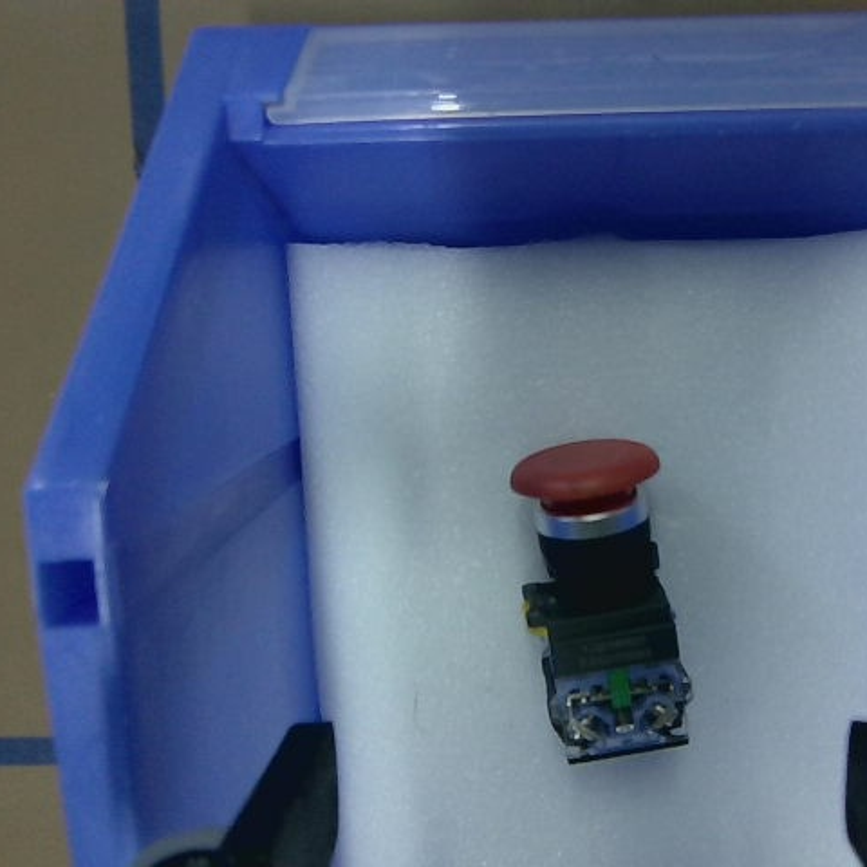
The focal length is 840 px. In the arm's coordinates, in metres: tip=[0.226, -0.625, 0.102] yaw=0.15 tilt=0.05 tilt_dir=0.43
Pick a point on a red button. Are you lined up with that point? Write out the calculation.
Red button: pixel (593, 596)
Where the gripper would land: (575, 646)
Gap right in the image ≈ 0.006 m
Gap up in the image ≈ 0.012 m
Image right, in the arm's axes = (cos(yaw), sin(yaw)) = (cos(0.15), sin(0.15)) = (0.989, 0.149)
Image up, in the arm's axes = (-sin(yaw), cos(yaw)) = (-0.149, 0.989)
Move = gap right · image right + gap up · image up = 0.006 · (0.989, 0.149) + 0.012 · (-0.149, 0.989) = (0.004, 0.013) m
New position = tip + move = (0.226, -0.625) + (0.004, 0.013) = (0.230, -0.612) m
Length of the move = √(0.004² + 0.013²) = 0.014 m
Lined up (within 0.02 m)? 0.014 < 0.02, so yes
